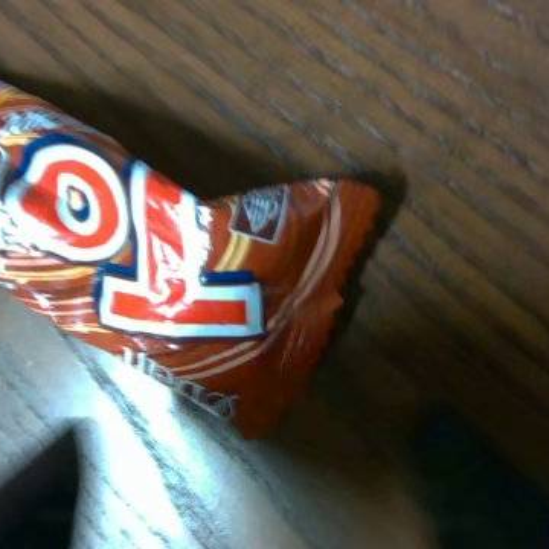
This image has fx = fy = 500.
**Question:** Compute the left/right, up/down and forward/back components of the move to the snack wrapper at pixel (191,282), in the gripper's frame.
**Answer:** Left: 0.3 in, up: 1.3 in, forward: 0.3 in.

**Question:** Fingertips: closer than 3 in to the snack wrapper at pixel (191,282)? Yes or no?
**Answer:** Yes.

